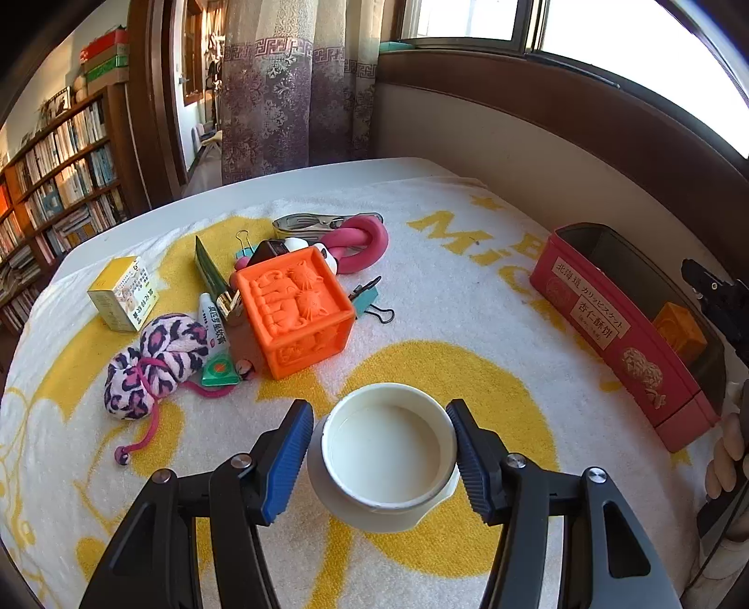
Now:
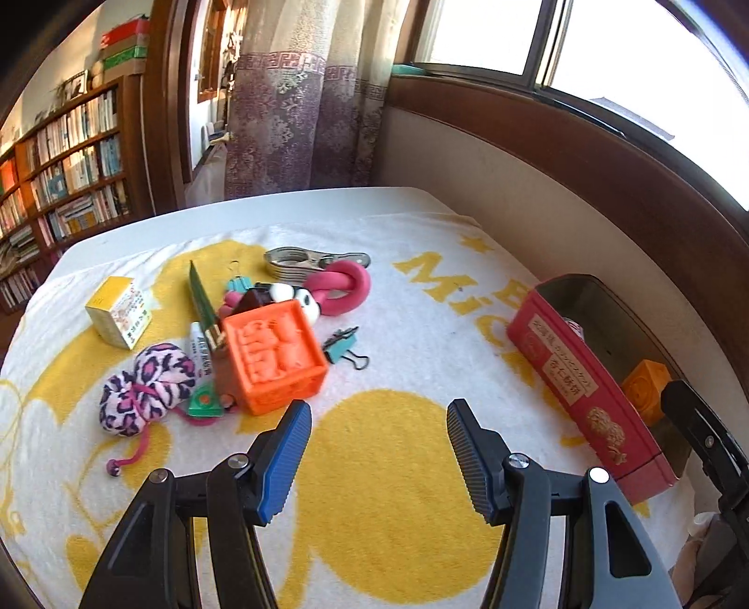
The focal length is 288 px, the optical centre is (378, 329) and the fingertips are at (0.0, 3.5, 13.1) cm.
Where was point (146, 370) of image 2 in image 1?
[153, 341]
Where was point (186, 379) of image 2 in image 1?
[197, 347]
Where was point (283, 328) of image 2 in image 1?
[302, 276]
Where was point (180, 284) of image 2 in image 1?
[187, 262]
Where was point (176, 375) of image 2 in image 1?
[186, 343]
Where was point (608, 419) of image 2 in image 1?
[644, 359]
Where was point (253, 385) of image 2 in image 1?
[273, 337]
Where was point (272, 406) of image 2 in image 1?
[293, 368]
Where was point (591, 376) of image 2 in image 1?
[622, 316]
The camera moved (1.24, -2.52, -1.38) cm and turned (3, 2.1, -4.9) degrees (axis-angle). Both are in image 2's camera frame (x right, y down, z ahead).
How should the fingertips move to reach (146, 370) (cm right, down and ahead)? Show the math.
Match in image 1: (153, 341)
Lens distortion: too large to triangulate
Depth by eye ≈ 14.4 cm
Right of the camera ≈ -15.4 cm
Down from the camera ≈ 2.7 cm
Offset = (right, down, depth) − fingertips = (-15.4, 2.7, 14.4) − (0.0, 3.5, 13.1) = (-15.4, -0.8, 1.3) cm
Would closing now pinch that exact spot? no
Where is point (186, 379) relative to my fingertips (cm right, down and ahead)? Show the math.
Match in image 1: (197, 347)
Lens distortion: too large to triangulate
Depth by eye ≈ 16.4 cm
Right of the camera ≈ -13.2 cm
Down from the camera ≈ 3.4 cm
Offset = (right, down, depth) − fingertips = (-13.2, 3.4, 16.4) − (0.0, 3.5, 13.1) = (-13.2, -0.1, 3.3) cm
Would closing now pinch that exact spot? no
